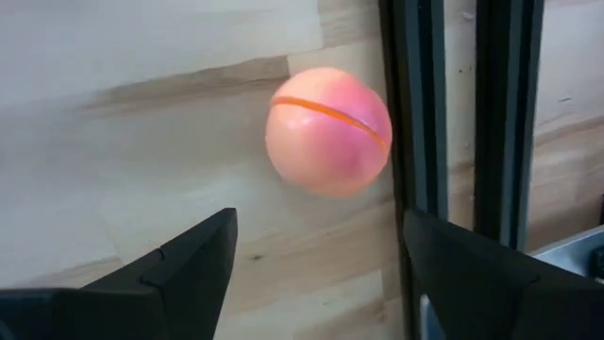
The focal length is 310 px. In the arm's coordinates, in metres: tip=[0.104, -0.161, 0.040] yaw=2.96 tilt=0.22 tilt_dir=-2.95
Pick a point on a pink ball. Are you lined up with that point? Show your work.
Pink ball: pixel (327, 130)
Going straight down, the gripper lands at: (317, 202)
Gap right in the picture ~ 0.001 m
Gap up in the picture ~ 0.031 m
Picture right, in the arm's axes = (cos(yaw), sin(yaw)) = (cos(2.96), sin(2.96)) = (-0.984, 0.181)
Picture up, in the arm's axes = (-sin(yaw), cos(yaw)) = (-0.181, -0.984)
Move = gap right * picture right + gap up * picture up = 0.001 * (-0.984, 0.181) + 0.031 * (-0.181, -0.984) = (-0.007, -0.030) m
New position = tip + move = (0.104, -0.161) + (-0.007, -0.030) = (0.097, -0.191) m
Length of the move = sqrt((-0.007)**2 + (-0.030)**2) = 0.031 m
Lined up (within 0.02 m)? 0.031 >= 0.02, so no
